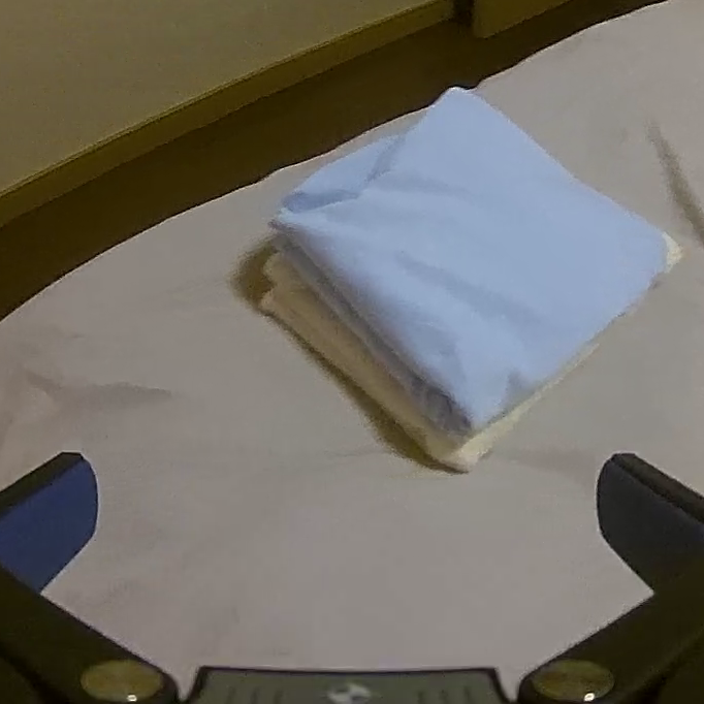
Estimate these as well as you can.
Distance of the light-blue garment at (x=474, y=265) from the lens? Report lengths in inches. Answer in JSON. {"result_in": 22.7}
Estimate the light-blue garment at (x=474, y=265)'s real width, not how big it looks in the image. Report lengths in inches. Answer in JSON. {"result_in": 9.4}
